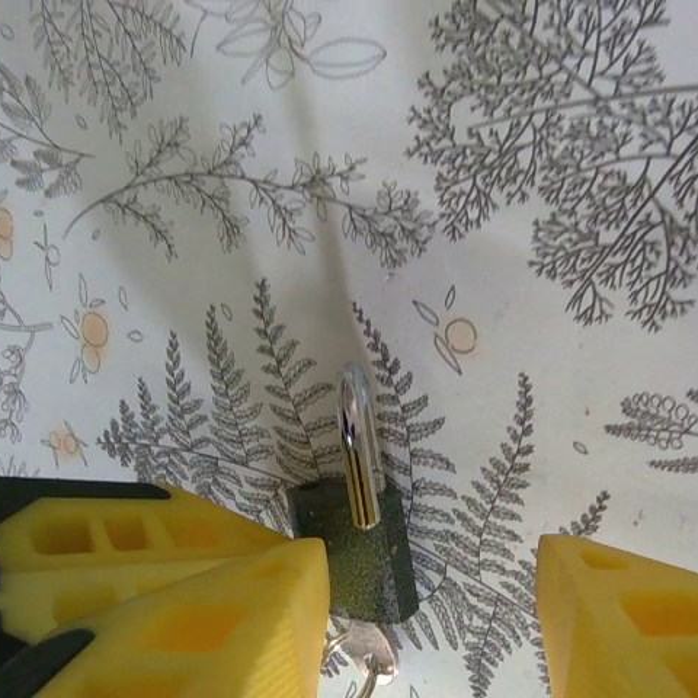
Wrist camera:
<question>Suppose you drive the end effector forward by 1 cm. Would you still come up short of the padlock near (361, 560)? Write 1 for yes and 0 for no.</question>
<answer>1</answer>
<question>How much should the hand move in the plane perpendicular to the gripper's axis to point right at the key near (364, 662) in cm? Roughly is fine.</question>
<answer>2 cm to the left; 6 cm down</answer>
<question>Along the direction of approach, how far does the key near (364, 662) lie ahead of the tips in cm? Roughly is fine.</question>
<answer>Approximately 3 cm</answer>
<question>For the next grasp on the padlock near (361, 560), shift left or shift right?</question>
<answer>Left</answer>
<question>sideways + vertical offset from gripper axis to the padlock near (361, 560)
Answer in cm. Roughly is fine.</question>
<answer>2 cm to the left; 3 cm down</answer>
